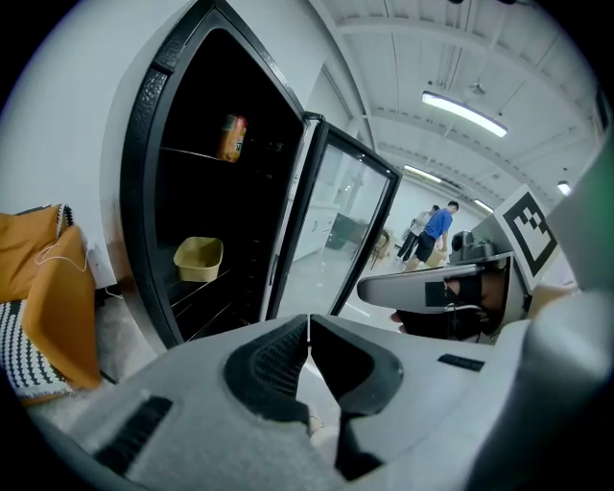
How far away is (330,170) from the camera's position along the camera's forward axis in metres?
0.393

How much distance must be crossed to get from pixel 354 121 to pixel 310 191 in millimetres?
3253

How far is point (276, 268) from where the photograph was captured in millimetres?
473

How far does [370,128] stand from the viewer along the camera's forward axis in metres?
2.631

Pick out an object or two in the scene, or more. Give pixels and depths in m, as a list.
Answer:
- can (230, 138): 0.250 m

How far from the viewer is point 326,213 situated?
45.9cm

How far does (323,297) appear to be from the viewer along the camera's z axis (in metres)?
0.665

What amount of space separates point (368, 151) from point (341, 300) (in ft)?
2.077

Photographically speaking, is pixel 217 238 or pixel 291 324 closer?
pixel 291 324

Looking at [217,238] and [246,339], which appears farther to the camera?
[217,238]

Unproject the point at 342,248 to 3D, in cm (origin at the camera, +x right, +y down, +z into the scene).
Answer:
(14.1, 1.3, 56.4)

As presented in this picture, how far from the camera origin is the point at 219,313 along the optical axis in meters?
0.382

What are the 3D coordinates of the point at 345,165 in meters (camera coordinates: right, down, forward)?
(0.121, -0.248, 0.405)

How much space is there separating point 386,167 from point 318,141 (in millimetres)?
266

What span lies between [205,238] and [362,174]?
1.796 feet

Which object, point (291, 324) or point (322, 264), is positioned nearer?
point (291, 324)

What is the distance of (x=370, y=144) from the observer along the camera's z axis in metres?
3.251

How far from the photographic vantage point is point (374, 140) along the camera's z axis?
122.67 inches
